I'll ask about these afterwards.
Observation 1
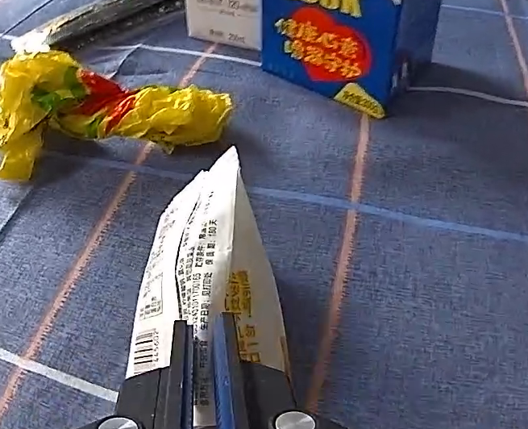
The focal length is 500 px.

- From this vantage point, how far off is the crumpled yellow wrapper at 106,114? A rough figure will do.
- Approximately 19 centimetres.
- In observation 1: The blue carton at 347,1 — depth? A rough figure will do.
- Roughly 20 centimetres from the viewpoint.
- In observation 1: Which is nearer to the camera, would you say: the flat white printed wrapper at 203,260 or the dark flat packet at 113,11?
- The flat white printed wrapper is closest.
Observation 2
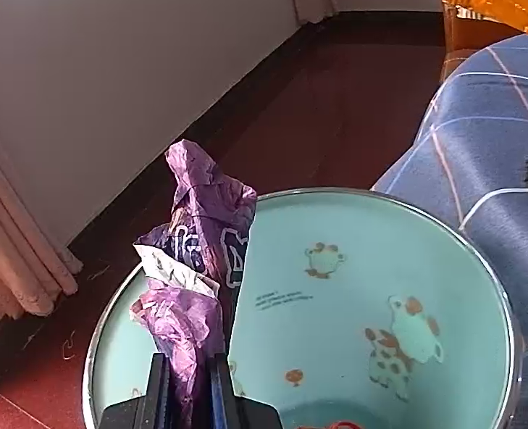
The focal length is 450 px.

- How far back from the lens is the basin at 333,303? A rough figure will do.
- Approximately 34 centimetres.
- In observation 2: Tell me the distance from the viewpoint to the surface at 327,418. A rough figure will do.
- Its depth is about 38 centimetres.
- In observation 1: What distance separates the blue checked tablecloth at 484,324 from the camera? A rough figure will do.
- Depth: 15 centimetres.
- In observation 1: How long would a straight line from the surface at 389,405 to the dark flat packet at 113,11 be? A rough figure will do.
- 25 centimetres
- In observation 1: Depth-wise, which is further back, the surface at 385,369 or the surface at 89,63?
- The surface at 89,63, I'd say.
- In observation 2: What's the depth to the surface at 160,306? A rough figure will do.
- Its depth is about 13 centimetres.
